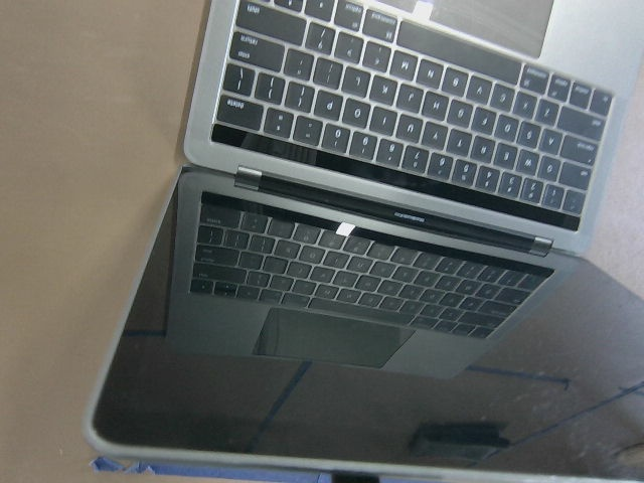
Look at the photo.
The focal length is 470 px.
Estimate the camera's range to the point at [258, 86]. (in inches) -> 11.2 in
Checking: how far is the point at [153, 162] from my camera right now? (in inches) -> 11.2 in
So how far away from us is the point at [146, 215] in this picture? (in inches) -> 11.3 in
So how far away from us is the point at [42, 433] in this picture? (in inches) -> 11.5 in
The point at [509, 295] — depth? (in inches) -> 9.6 in
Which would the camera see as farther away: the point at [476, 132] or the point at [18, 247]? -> the point at [476, 132]
